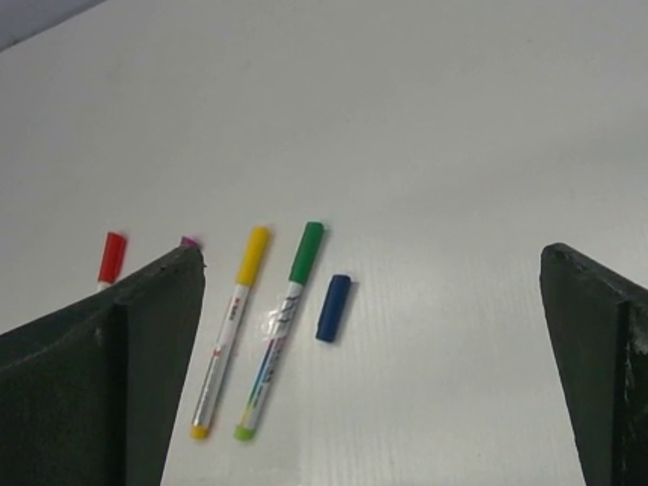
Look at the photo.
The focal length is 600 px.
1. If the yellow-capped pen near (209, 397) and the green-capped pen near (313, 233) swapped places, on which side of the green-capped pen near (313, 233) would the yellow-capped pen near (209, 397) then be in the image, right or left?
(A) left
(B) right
B
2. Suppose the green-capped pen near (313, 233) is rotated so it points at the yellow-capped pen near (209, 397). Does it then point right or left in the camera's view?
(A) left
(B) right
A
